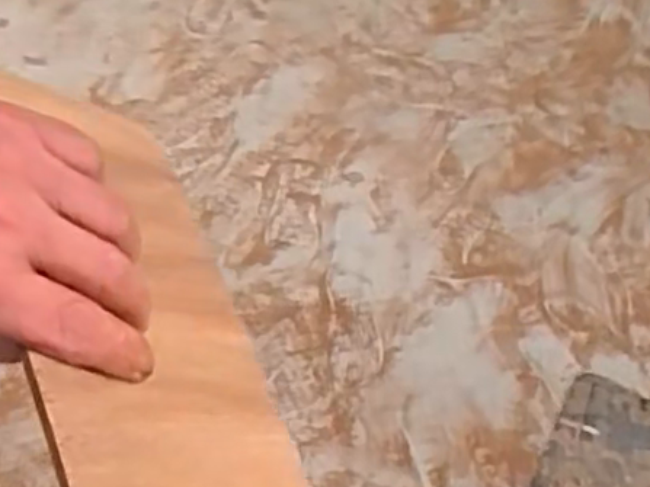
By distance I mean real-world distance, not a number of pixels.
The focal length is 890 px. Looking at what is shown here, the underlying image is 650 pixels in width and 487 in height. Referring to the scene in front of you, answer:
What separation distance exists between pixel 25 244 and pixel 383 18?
1.739 meters

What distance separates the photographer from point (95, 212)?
31.5cm

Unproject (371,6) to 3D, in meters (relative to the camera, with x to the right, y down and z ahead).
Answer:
(0.097, -0.501, 1.951)

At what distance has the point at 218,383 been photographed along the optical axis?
1.264 feet

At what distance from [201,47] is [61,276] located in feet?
5.385

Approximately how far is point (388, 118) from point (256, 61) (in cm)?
29.9

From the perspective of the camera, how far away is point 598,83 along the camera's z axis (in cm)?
191.0

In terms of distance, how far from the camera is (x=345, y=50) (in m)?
1.905

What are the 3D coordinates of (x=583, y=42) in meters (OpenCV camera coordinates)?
(0.559, -0.429, 1.982)

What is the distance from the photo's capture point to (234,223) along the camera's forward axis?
1.620 m

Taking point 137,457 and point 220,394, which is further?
point 220,394

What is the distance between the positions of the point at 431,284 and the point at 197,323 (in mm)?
1188

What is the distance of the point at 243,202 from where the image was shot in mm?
1649

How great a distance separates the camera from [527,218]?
65.49 inches

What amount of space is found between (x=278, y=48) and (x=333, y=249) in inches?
21.06

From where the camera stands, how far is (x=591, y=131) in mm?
1829

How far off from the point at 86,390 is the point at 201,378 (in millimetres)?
71

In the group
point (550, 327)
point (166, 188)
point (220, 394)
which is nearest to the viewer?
point (220, 394)

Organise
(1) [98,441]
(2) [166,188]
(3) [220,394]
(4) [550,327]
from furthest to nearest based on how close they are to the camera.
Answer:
(4) [550,327] > (2) [166,188] > (3) [220,394] > (1) [98,441]

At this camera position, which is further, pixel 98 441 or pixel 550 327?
pixel 550 327

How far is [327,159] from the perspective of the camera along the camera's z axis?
1717mm

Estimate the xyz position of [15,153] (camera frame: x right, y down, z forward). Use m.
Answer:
(-0.106, -0.030, 0.304)
